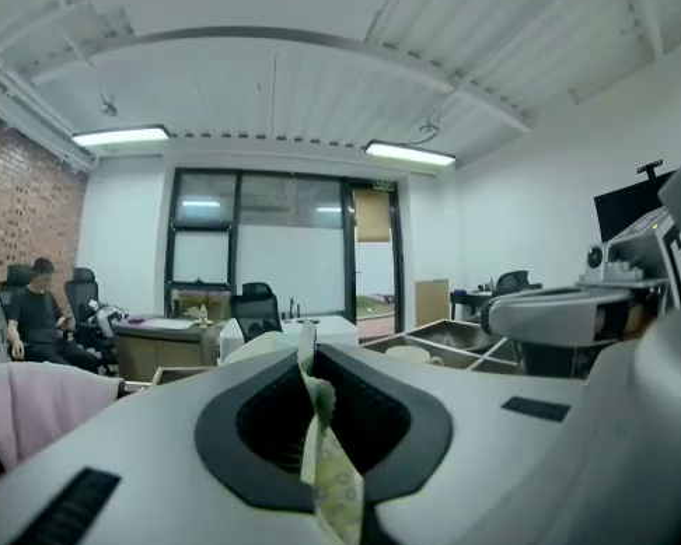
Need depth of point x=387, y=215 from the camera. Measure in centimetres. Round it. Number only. 372
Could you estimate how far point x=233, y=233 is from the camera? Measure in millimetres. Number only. 2710
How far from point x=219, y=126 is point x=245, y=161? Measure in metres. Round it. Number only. 0.66
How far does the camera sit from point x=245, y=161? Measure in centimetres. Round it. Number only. 260
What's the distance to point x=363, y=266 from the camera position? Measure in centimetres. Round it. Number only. 356
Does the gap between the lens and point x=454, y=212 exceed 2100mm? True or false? true
